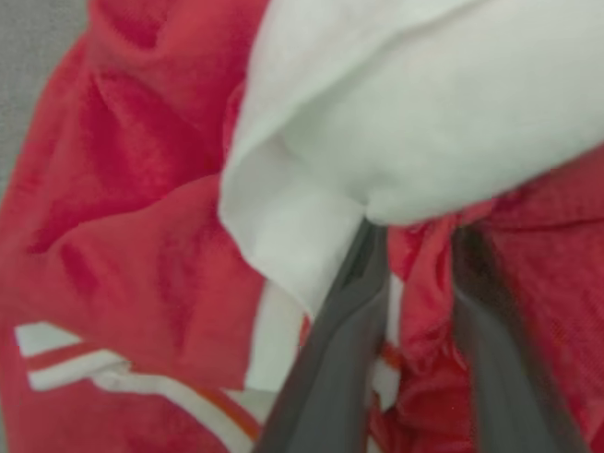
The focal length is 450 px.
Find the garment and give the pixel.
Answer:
(163, 105)

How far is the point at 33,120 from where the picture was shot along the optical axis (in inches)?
4.90

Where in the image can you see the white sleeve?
[550,59]

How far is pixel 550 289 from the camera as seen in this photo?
81mm

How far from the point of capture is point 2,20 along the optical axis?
0.131 metres

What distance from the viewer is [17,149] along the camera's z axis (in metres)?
0.130
